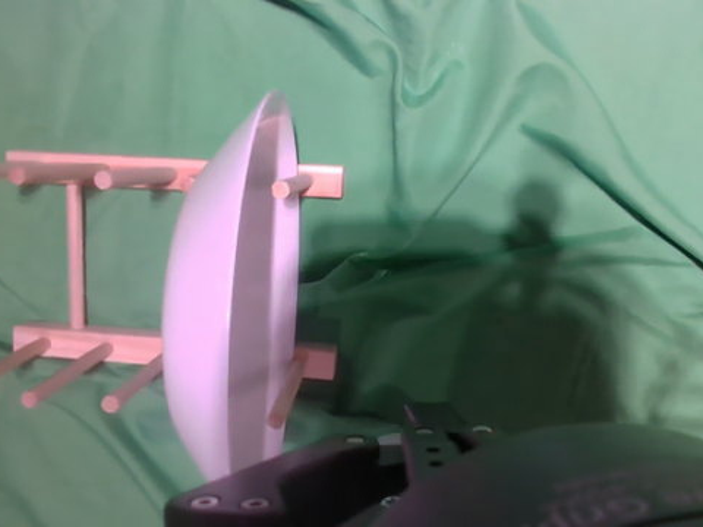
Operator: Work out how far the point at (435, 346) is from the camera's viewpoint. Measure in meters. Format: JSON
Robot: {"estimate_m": 0.421}
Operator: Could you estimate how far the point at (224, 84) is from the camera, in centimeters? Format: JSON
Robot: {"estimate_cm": 40.2}
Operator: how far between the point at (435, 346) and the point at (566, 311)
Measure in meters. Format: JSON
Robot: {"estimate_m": 0.081}
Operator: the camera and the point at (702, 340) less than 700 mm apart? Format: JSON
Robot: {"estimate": true}
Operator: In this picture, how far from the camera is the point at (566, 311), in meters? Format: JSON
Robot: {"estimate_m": 0.411}
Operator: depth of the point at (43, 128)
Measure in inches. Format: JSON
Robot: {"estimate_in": 16.3}
